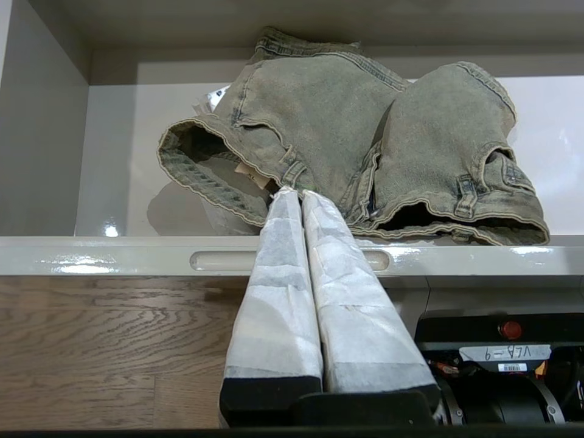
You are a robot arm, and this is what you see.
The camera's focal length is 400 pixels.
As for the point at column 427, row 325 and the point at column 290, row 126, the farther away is the point at column 427, row 325.
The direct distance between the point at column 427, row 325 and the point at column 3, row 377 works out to 83.3 cm.
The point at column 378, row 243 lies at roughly 30.2 cm from the camera.
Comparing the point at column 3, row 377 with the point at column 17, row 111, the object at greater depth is the point at column 3, row 377.
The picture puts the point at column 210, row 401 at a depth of 77.3 cm.
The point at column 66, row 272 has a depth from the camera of 28.6 cm.
